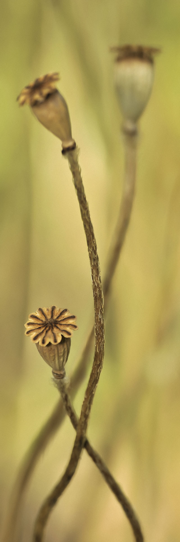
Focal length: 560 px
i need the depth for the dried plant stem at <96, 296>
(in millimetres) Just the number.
129
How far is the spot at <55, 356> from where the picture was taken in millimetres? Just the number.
127
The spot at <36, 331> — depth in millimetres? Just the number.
128
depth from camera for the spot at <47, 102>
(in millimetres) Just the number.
118
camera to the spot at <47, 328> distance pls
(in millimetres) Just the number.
129
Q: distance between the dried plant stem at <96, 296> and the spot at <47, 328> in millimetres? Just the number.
14
